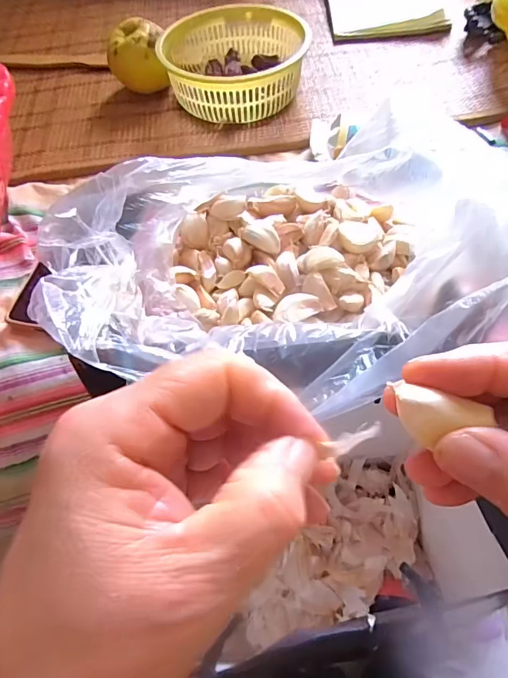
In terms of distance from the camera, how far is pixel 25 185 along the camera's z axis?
1.403 feet

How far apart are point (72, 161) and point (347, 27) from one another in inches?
14.30

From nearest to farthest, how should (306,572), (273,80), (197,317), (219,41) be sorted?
(306,572) < (197,317) < (273,80) < (219,41)

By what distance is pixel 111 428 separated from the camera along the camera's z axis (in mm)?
117

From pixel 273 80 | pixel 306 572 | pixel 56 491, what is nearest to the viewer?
pixel 56 491

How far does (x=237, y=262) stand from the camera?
33.7 cm

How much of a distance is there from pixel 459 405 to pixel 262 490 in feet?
0.216

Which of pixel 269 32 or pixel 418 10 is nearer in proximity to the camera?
pixel 269 32

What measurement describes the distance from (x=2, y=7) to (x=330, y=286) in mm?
674

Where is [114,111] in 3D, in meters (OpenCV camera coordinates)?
(-0.154, -0.251, 0.485)

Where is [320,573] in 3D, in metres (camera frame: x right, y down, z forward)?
(0.042, 0.146, 0.273)

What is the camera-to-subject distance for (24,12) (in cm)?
62.3

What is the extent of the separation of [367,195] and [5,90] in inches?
12.24

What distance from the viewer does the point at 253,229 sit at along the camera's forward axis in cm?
33.0

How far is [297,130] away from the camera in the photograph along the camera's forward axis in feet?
1.451

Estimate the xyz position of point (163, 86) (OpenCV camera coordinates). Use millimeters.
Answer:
(-97, -270, 471)

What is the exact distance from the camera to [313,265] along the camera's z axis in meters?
0.319

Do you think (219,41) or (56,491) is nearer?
(56,491)

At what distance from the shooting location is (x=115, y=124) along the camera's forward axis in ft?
1.546

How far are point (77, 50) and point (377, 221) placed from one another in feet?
1.534

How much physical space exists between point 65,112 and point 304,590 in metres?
0.523

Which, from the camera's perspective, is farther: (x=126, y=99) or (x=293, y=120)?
(x=126, y=99)

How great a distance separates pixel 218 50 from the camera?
49.4 centimetres
